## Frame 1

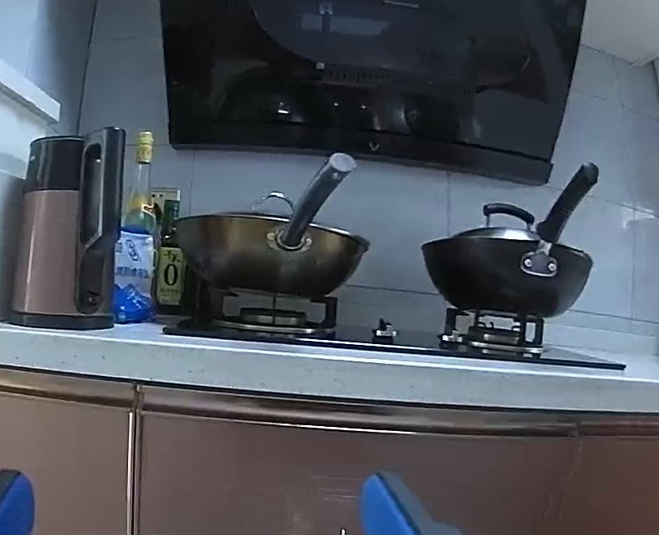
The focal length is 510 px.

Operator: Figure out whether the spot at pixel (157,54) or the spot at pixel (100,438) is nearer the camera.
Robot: the spot at pixel (100,438)
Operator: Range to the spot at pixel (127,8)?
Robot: 110.1 centimeters
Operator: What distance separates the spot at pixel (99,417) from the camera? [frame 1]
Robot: 51.6 centimeters
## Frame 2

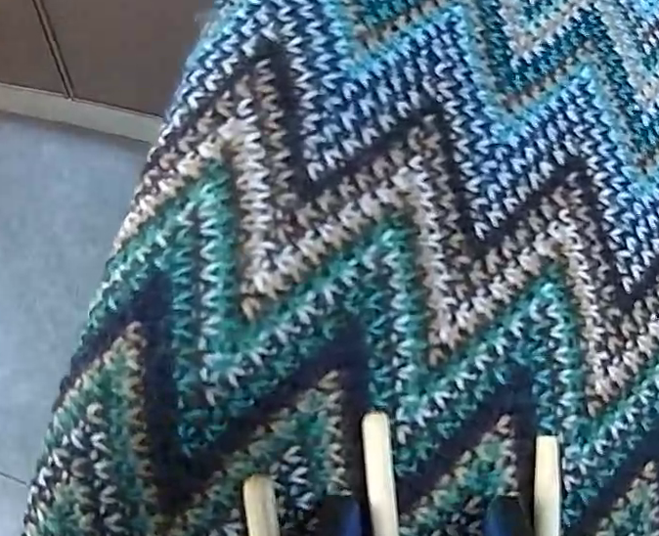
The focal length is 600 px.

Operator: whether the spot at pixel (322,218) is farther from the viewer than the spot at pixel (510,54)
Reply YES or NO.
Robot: NO
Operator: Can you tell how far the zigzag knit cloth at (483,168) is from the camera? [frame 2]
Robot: 14.2 centimeters
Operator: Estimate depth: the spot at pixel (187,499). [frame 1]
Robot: 52.5 centimeters
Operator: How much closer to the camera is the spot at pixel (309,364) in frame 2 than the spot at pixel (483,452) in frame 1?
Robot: 44.7 centimeters
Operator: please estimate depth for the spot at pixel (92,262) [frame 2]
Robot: 60.6 centimeters
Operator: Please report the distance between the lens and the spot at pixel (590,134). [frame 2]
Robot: 15.1 centimeters
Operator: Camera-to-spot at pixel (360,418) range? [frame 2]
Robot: 12.0 centimeters
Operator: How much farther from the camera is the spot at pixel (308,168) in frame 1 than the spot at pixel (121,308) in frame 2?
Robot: 101.9 centimeters
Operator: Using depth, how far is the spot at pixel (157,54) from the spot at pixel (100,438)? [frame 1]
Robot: 94.8 centimeters
